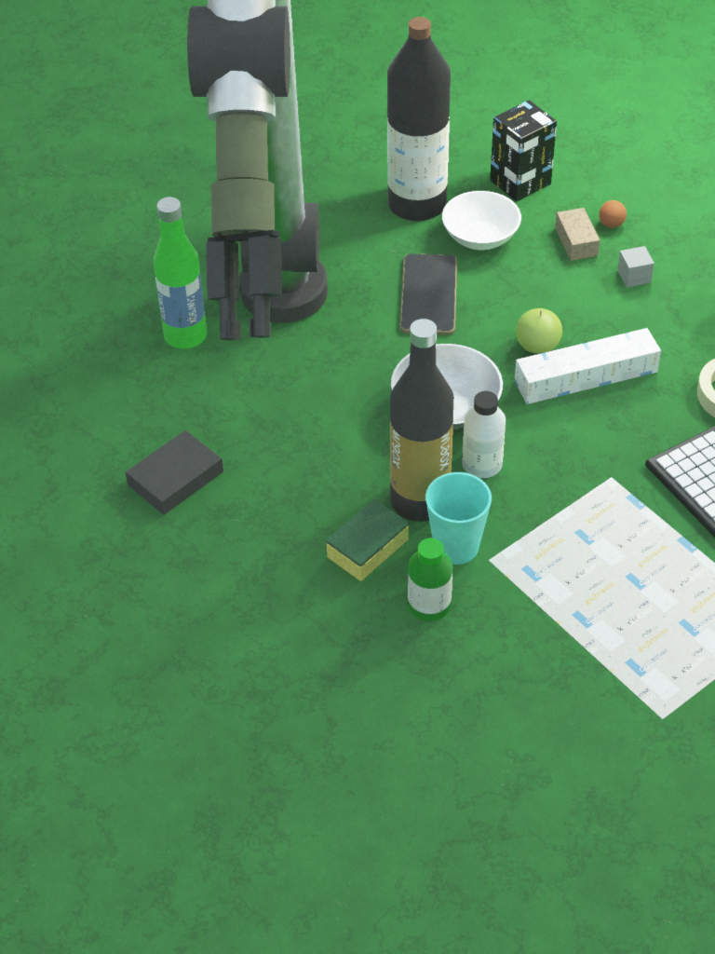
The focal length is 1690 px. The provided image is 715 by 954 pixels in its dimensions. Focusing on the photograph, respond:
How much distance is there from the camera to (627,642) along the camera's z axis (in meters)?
2.00

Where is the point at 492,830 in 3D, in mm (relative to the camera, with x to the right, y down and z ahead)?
(146, 384, 1840)

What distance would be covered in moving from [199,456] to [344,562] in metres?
0.25

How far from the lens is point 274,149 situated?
6.947 feet

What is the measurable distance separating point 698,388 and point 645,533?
0.833ft

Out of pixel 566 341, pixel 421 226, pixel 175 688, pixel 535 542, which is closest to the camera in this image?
pixel 175 688

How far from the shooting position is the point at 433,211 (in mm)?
2488

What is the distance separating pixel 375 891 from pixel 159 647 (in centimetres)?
40.6

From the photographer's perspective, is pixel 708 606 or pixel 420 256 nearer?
pixel 708 606

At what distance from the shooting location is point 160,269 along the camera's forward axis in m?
2.23

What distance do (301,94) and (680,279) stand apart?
70.3 cm

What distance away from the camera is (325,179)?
2559 millimetres

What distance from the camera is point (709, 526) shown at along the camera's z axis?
2095 millimetres

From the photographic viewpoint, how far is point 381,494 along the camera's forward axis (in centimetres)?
215.3

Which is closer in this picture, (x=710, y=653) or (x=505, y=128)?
(x=710, y=653)

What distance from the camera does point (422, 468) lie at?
204.5cm

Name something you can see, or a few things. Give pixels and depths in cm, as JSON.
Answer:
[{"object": "cup", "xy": [462, 507], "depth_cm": 208.2}, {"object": "cube", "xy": [635, 266], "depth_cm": 236.7}]

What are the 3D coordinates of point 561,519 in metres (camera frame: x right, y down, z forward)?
(0.256, 0.053, 2.121)
